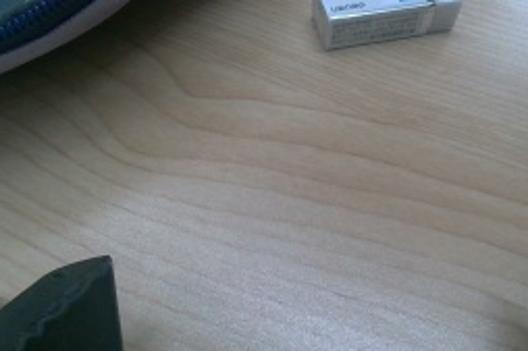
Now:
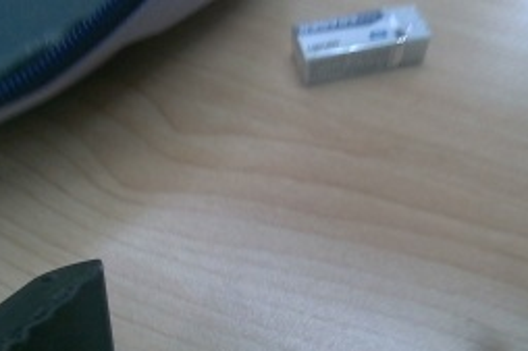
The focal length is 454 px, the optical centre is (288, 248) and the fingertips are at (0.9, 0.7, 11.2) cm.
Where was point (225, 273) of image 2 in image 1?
[240, 245]
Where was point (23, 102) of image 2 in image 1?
[21, 53]
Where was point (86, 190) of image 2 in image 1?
[88, 153]
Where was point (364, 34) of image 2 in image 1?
out of view
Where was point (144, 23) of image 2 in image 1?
out of view
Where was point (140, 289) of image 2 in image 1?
[147, 261]
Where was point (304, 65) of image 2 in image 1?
[326, 27]
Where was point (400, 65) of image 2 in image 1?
[428, 31]
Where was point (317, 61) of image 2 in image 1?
[340, 22]
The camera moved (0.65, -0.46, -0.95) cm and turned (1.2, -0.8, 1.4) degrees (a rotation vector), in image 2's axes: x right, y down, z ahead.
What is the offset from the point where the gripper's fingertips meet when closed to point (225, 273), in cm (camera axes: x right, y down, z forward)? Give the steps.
Match in image 1: (240, 245)
Lens distortion: small
Corrected for the turn = (240, 245) rotated by (-1.2, 0.8, -1.4) degrees = (246, 256)
Disparity in x = 246 - 225 = 21 px
Pixels from centre = 246 - 288 = -42 px
Depth = (focal length · move right - pixels from centre · move ahead) / disparity = (454 · 0.65 - (-42) · (-0.95)) / 21 = (295.1 - 39.9) / 21 = 255.2 / 21 = 12.2 cm
Right of the camera = (x - centre x) · depth / focal length = (225 - 288) · 12.2 / 454 = -1.7 cm
Down from the camera = (y - centre y) · depth / focal length = (273 - 248) · 12.2 / 454 = 0.7 cm
From the fingertips = (right, down, depth) - fingertips = (-1.7, 0.7, 12.2) - (0.9, 0.7, 11.2) = (-2.6, 0.0, 1.0) cm
If I closed now, would that point be between the fingertips? maybe
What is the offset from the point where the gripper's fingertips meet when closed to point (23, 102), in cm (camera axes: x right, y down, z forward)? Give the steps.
Match in image 1: (21, 53)
Lens distortion: small
Corrected for the turn = (21, 53) rotated by (-1.2, 0.8, -1.4) degrees = (27, 72)
Disparity in y = 72 - 102 = -30 px
Pixels from centre = 72 - 248 = -176 px
Depth = (focal length · move down - pixels from centre · move ahead) / disparity = (454 · (-0.46) - (-176) · (-0.95)) / (-30) = (-208.84 - 167.2) / (-30) = -376.04 / (-30) = 12.5 cm
Right of the camera = (x - centre x) · depth / focal length = (23 - 288) · 12.5 / 454 = -7.3 cm
Down from the camera = (y - centre y) · depth / focal length = (102 - 248) · 12.5 / 454 = -4.0 cm
From the fingertips = (right, down, depth) - fingertips = (-7.3, -4.0, 12.5) - (0.9, 0.7, 11.2) = (-8.2, -4.7, 1.3) cm
If I closed now, would that point be between the fingertips? no
